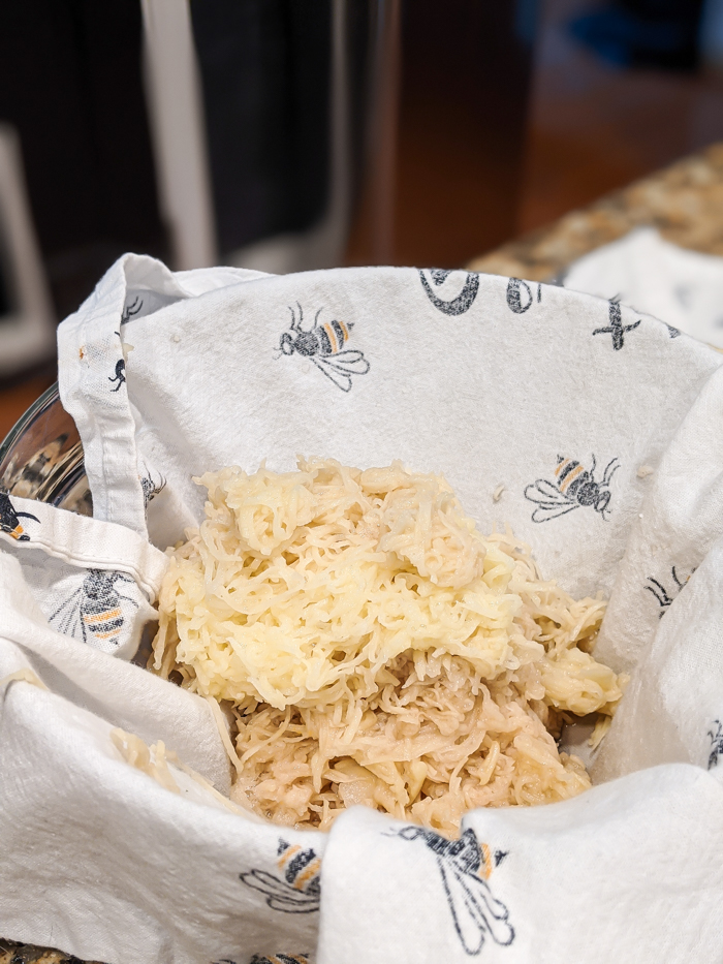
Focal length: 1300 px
The distance between the lens and pixel 415,377 is 18 inches.
The shredded potato pile appears at a camera distance of 16 inches.
The photo places pixel 618,356 at a depth of 17 inches.
The distance between the lens and pixel 240,685 is 16 inches.
Seen from the camera, pixel 196,732 lies at a depth of 15 inches.
